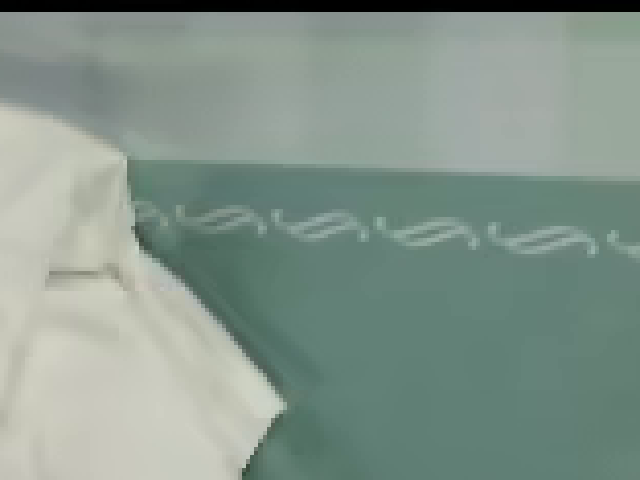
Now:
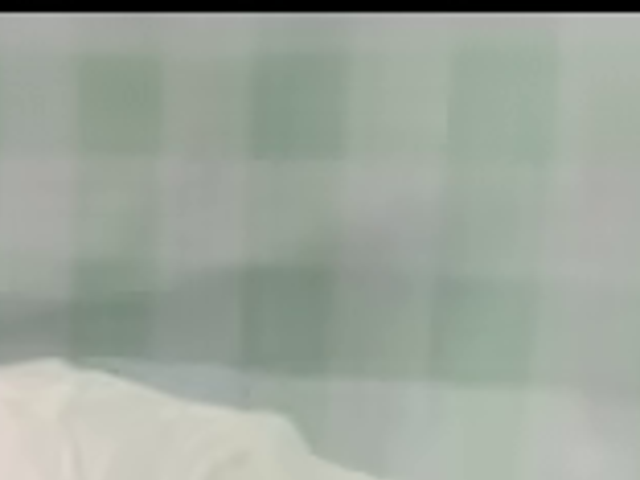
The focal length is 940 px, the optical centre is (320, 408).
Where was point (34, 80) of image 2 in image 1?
out of view
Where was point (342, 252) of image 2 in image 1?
out of view
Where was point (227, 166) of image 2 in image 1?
out of view
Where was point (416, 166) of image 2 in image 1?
out of view
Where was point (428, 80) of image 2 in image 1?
out of view
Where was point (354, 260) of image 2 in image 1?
out of view
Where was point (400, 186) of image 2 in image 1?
out of view
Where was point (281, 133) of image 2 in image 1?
out of view
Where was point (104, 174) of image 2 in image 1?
out of view
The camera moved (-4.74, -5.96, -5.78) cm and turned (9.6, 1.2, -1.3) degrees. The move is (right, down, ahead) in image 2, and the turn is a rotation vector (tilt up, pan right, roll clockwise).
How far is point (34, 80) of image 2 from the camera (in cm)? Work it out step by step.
In image 1: out of view, so can't triangulate
Depth ≈ 40.5 cm
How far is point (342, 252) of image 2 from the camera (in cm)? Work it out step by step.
In image 1: out of view, so can't triangulate
Depth ≈ 36.9 cm
